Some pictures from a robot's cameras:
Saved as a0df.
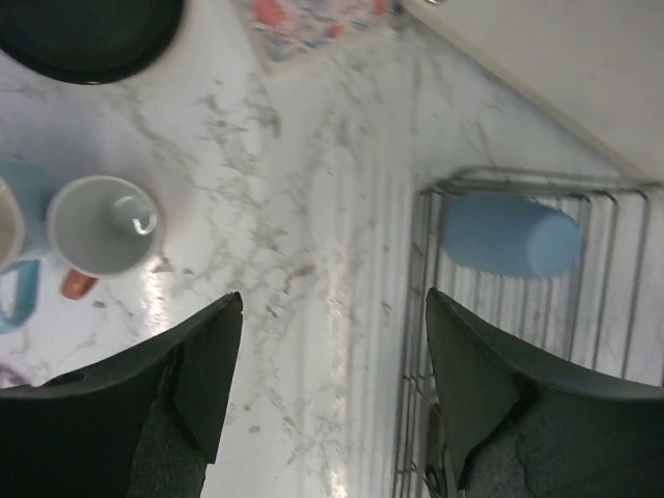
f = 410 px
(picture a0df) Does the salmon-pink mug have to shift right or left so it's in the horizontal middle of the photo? Right
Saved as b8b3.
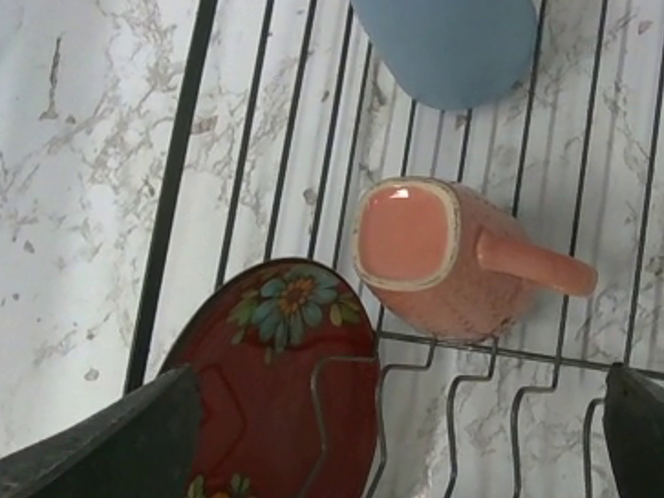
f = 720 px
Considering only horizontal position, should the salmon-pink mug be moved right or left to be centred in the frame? Left
